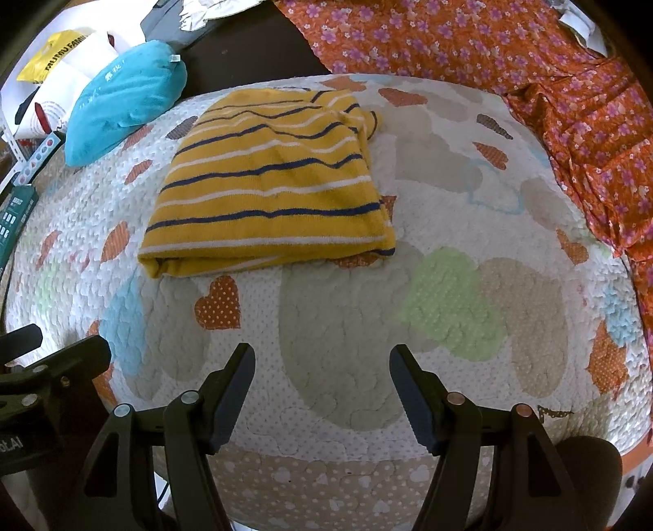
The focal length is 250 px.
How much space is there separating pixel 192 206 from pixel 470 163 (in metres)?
0.318

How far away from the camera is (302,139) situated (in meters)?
0.184

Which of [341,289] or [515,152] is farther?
[515,152]

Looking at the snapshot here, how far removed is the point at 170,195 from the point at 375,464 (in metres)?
0.256

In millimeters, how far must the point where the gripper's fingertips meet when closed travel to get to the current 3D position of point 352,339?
45

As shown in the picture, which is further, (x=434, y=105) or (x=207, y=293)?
(x=434, y=105)

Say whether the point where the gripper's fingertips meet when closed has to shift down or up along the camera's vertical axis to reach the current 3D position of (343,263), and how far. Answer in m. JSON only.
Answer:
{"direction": "up", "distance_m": 0.049}

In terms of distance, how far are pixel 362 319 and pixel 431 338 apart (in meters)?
0.053

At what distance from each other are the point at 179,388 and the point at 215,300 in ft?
0.253

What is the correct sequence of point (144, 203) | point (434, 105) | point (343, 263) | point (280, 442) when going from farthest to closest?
point (434, 105) > point (144, 203) > point (343, 263) > point (280, 442)

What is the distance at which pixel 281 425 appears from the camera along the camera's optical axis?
145mm

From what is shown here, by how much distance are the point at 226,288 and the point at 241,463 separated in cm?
13.5

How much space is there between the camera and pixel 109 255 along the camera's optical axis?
0.748ft

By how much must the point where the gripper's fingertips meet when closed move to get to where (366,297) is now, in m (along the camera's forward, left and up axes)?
(0.053, -0.032, 0.024)

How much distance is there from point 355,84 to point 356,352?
0.481m

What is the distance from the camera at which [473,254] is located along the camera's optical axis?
19.7 cm

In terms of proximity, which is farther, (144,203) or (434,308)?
(144,203)

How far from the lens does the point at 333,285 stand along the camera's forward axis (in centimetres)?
18.9

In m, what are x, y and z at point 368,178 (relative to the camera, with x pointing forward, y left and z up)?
(0.158, -0.031, 0.068)

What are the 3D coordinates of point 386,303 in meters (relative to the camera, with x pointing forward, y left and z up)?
(0.180, -0.047, -0.017)

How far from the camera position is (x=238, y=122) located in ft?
0.637

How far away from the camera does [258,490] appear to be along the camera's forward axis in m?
0.127

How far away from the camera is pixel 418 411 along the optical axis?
0.076m

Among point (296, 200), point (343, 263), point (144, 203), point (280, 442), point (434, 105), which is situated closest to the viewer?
point (280, 442)

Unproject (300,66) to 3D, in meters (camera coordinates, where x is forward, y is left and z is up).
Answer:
(0.420, 0.050, 0.488)

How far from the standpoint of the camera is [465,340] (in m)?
0.163

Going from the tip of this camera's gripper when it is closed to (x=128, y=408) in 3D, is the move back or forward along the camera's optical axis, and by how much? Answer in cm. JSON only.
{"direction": "back", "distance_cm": 6.9}
